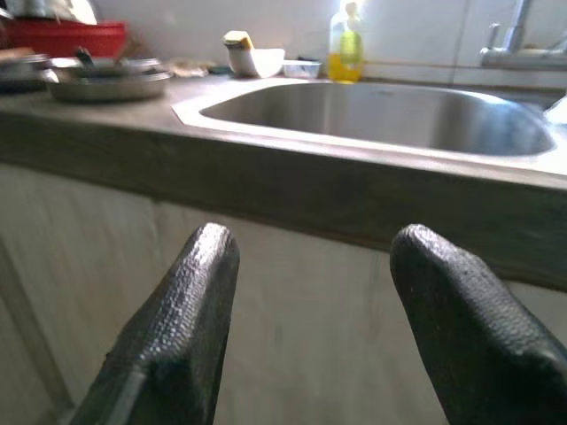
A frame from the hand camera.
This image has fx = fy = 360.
> Is it the case that the spot at pixel [92, 78] is closer to the camera than the spot at pixel [174, 14]?
Options: Yes | No
Yes
> How far away does the spot at pixel [179, 309] sit from the point where this was shot?
Options: 10.6 centimetres | 6.3 centimetres
6.3 centimetres
> Depth of the spot at pixel [528, 55] from the viewer?
Options: 57.5 centimetres | 106.8 centimetres | 198.3 centimetres | 31.0 centimetres
57.5 centimetres
> Which one is more distant from the lens: the spot at pixel [429, 71] or the spot at pixel [269, 306]?
Options: the spot at pixel [429, 71] | the spot at pixel [269, 306]
the spot at pixel [429, 71]
> How far off is the spot at pixel [482, 287] from whoever took this picture?
Options: 13.7 centimetres | 6.8 centimetres | 9.6 centimetres | 19.4 centimetres
6.8 centimetres
> The spot at pixel [482, 287] is how far from the spot at pixel [174, 14]?
Options: 101.7 centimetres | 367.4 centimetres | 698.1 centimetres | 193.3 centimetres
101.7 centimetres
> how far between the spot at pixel [179, 309] and the spot at pixel [528, 55]
Options: 70.6 centimetres | 42.8 centimetres | 15.8 centimetres | 26.0 centimetres
70.6 centimetres
> Estimate the real-world distance between the spot at pixel [429, 71] and the spot at pixel [92, 78].
Options: 61.3 centimetres | 117.6 centimetres
61.3 centimetres
